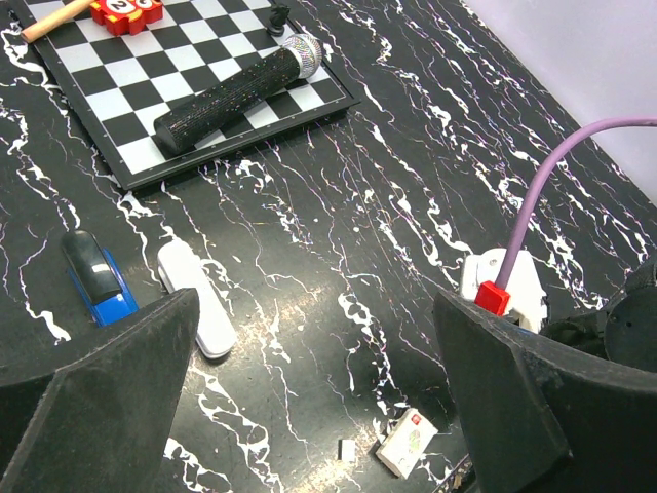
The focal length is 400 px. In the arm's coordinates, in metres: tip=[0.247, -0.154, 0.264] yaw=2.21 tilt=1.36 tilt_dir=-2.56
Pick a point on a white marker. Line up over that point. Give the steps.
White marker: pixel (214, 327)
Going straight down, the gripper lands at: (237, 391)
Gap right in the picture ≈ -0.030 m
Gap up in the picture ≈ 0.046 m
Picture right, in the arm's axes = (cos(yaw), sin(yaw)) = (cos(2.21), sin(2.21)) = (-0.597, 0.803)
Picture up, in the arm's axes = (-sin(yaw), cos(yaw)) = (-0.803, -0.597)
Move = gap right × picture right + gap up × picture up = -0.030 × (-0.597, 0.803) + 0.046 × (-0.803, -0.597) = (-0.019, -0.052) m
Target = tip + move = (0.247, -0.154) + (-0.019, -0.052) = (0.228, -0.206) m
Length of the move = √((-0.019)² + (-0.052)²) = 0.055 m
Lined up before the move (within 0.02 m)? 0.055 ≥ 0.02, so no
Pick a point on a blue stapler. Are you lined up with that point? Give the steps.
Blue stapler: pixel (95, 279)
Going straight down, the gripper lands at: (237, 391)
Gap right in the picture ≈ -0.126 m
Gap up in the picture ≈ 0.071 m
Picture right, in the arm's axes = (cos(yaw), sin(yaw)) = (cos(2.21), sin(2.21)) = (-0.597, 0.803)
Picture up, in the arm's axes = (-sin(yaw), cos(yaw)) = (-0.803, -0.597)
Move = gap right × picture right + gap up × picture up = -0.126 × (-0.597, 0.803) + 0.071 × (-0.803, -0.597) = (0.018, -0.144) m
Target = tip + move = (0.247, -0.154) + (0.018, -0.144) = (0.265, -0.298) m
Length of the move = √(0.018² + (-0.144)²) = 0.145 m
Lined up (within 0.02 m)? 0.145 ≥ 0.02, so no
